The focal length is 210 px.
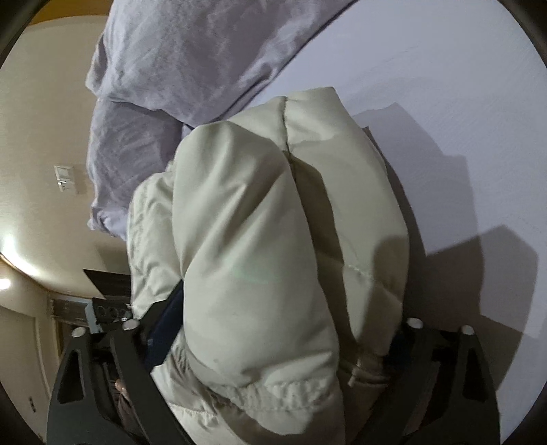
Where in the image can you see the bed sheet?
(444, 85)

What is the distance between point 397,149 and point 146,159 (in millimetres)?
470

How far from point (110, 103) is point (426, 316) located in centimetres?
56.7

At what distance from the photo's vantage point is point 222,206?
6.8cm

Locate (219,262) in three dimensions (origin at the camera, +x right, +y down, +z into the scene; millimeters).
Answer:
(-18, 13, 68)

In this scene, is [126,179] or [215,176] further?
[126,179]

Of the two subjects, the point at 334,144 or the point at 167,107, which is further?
the point at 167,107

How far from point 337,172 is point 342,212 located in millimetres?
16

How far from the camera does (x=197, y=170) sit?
71 mm

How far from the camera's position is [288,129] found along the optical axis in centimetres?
8.7

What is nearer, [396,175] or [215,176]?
[215,176]

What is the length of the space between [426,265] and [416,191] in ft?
0.137

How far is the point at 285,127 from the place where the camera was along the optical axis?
88 mm

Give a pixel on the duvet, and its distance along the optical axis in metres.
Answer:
(188, 51), 0.194 metres

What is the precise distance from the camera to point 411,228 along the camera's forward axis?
0.100 metres

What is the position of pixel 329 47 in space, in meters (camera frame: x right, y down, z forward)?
(0.061, -0.187, 0.159)

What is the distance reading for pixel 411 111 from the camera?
9.9 cm

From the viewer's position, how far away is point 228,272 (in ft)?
0.216

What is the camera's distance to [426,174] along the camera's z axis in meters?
0.093
